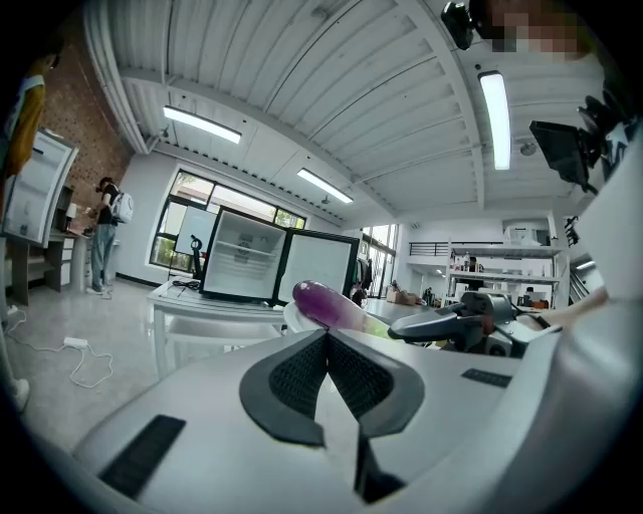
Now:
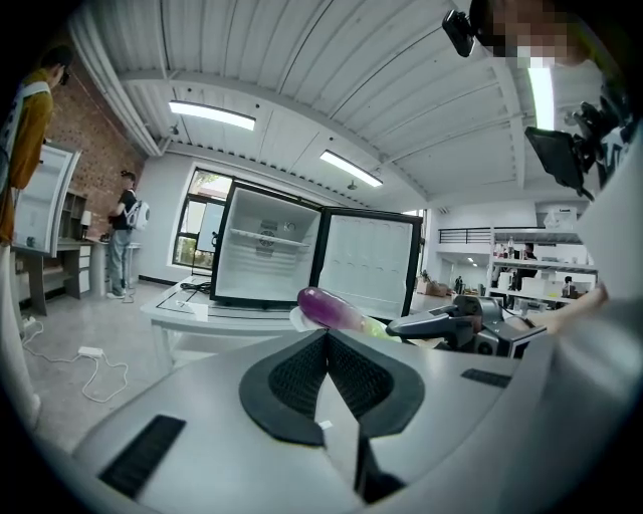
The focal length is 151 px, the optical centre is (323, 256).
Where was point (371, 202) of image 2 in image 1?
[343, 215]
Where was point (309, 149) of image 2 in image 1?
[288, 164]
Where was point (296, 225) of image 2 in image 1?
[268, 239]
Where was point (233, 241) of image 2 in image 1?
[217, 249]
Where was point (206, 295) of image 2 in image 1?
[194, 290]
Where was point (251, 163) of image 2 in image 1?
[233, 170]
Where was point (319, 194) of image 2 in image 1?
[296, 204]
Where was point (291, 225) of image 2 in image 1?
[264, 238]
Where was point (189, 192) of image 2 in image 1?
[171, 193]
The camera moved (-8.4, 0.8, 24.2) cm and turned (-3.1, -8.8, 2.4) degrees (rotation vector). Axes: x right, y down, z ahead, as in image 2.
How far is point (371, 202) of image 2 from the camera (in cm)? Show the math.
Match in image 1: (343, 215)
Lens distortion: small
With the camera's turn undone = (343, 215) rotated by (3.1, 8.8, -2.4) degrees = (366, 203)
Shift in x = 366 - 371 = -5 px, too small to triangulate
Depth ≈ 414.6 cm
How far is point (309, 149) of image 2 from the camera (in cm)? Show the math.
Match in image 1: (288, 164)
Lens distortion: too large to triangulate
Depth ≈ 238.8 cm
